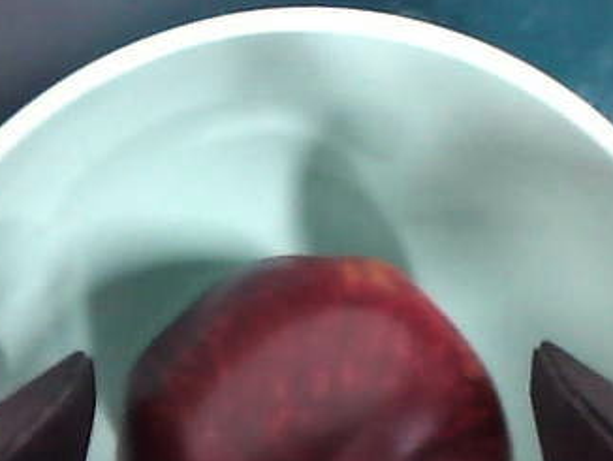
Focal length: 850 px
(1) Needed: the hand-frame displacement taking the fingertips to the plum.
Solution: Left: 0.1 centimeters; down: 0.0 centimeters; back: 1.8 centimeters
